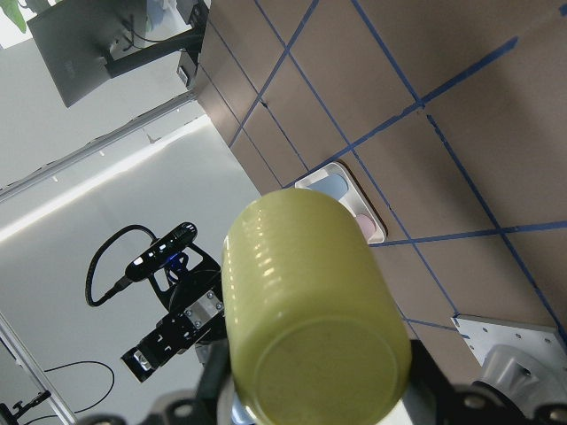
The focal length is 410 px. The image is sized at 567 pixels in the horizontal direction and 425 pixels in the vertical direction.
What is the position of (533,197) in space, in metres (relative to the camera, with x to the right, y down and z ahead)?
(0.338, -0.021, 0.559)

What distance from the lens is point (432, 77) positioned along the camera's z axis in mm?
583

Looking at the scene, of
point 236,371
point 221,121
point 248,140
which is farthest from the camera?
point 221,121

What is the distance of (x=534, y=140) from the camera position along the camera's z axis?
0.511 meters

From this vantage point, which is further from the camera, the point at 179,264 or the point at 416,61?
the point at 416,61

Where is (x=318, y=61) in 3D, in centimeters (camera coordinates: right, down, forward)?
(6.3, -28.6, 77.8)

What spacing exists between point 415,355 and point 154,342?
0.896ft

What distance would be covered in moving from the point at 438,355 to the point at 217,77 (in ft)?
3.241

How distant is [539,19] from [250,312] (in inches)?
18.45

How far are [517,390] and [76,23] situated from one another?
1.247 m

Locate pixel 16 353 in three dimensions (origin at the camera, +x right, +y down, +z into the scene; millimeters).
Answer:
(-839, 441, 1277)

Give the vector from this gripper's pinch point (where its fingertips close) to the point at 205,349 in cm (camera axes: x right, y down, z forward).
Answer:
(-9.1, 7.8, 24.7)

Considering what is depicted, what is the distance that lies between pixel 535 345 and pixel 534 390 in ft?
0.261

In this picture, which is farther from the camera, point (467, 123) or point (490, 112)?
point (467, 123)

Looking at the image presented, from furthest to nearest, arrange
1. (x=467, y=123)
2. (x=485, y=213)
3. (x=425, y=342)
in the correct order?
(x=425, y=342)
(x=485, y=213)
(x=467, y=123)

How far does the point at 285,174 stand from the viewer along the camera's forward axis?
1223 millimetres

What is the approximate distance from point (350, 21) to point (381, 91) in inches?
4.76

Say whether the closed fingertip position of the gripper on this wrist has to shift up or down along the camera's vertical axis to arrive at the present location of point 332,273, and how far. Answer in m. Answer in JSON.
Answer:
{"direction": "up", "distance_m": 0.038}

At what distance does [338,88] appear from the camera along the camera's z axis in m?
0.774

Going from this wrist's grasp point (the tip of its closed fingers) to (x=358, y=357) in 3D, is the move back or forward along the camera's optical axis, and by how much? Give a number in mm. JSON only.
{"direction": "back", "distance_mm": 35}

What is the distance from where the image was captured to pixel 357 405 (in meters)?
0.130

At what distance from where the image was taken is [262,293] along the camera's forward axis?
0.131 m

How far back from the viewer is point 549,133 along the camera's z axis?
489 millimetres

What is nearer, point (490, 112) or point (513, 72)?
point (513, 72)

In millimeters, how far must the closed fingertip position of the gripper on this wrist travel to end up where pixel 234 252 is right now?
53

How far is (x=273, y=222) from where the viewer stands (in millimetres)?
163

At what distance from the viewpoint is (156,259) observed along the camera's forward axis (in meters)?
0.445
